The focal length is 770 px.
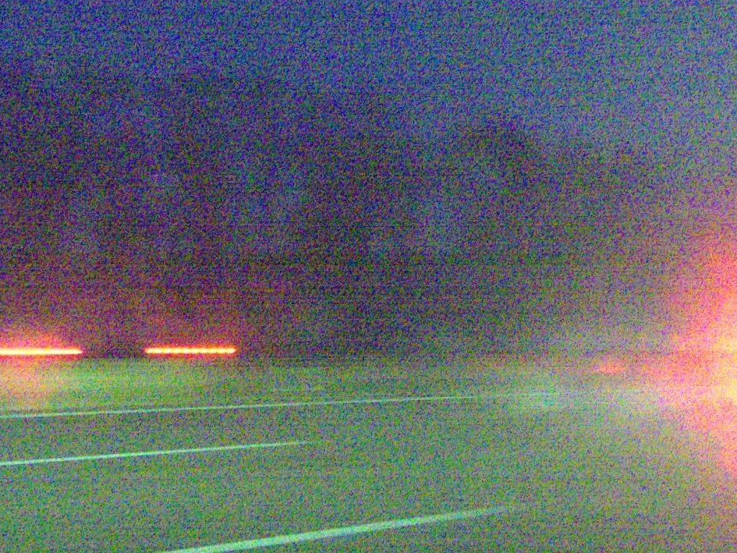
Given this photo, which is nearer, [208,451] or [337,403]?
[208,451]

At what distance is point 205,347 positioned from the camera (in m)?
16.8

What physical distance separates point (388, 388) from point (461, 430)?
224 inches

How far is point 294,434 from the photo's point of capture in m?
9.52

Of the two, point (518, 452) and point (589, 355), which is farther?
point (589, 355)

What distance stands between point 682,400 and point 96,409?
10387 mm

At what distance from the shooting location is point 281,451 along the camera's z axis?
8388 millimetres

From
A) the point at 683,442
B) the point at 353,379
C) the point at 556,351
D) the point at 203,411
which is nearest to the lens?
the point at 683,442

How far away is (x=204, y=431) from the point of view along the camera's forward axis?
9.60 meters

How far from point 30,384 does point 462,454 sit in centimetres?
759

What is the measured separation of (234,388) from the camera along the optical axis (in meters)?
14.0

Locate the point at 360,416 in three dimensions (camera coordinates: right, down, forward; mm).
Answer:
(-112, 2015, 11412)

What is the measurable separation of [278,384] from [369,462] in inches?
261

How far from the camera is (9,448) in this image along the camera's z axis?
26.4 feet

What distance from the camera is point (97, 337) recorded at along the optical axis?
17818mm

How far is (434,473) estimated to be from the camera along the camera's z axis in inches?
291

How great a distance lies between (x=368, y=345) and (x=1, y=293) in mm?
25370

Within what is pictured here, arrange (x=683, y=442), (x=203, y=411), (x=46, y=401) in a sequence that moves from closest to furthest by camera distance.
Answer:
(x=683, y=442) → (x=203, y=411) → (x=46, y=401)

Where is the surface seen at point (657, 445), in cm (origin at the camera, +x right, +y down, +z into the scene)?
(347, 195, 906)

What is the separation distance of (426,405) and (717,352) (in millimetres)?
11754

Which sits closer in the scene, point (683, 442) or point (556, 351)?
point (683, 442)

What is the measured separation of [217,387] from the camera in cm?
1382

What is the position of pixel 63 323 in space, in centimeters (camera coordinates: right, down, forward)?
(-694, 102, 1758)
